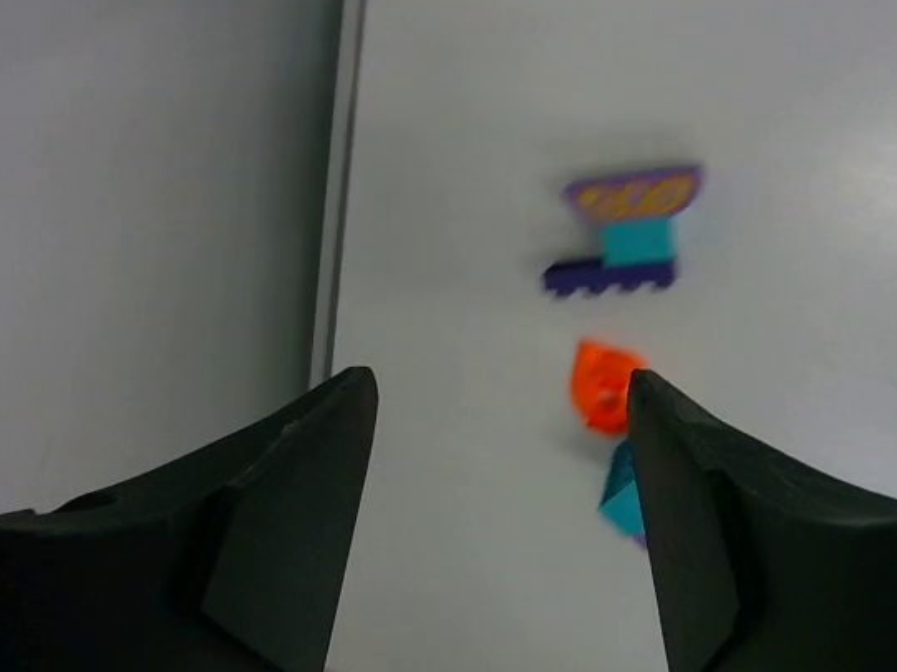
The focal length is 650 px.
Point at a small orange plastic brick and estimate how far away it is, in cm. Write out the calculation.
Pixel: (606, 367)
Edges: (591, 428), (614, 348)
Apparent span = sqrt((614 - 591)^2 + (428 - 348)^2) = 83 px
Actual span: about 4.6 cm
Depth = focal length * actual span / apparent span = 650 * 4.6 / 83 = 36.0 cm
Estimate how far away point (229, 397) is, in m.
0.447
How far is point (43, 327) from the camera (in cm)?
30.1
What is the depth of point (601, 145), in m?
0.320
